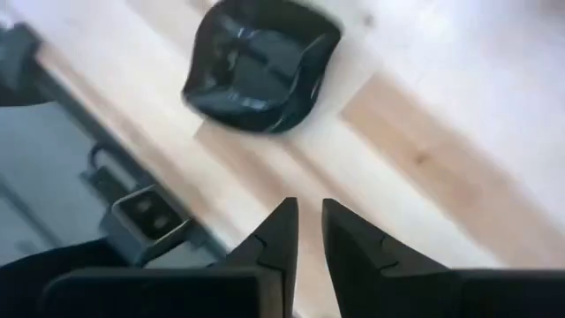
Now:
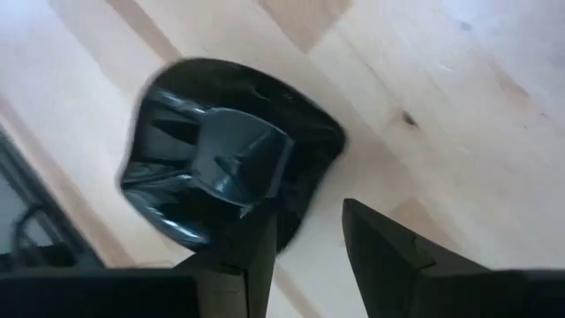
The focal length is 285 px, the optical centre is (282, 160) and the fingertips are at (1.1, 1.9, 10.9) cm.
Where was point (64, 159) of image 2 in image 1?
[125, 104]
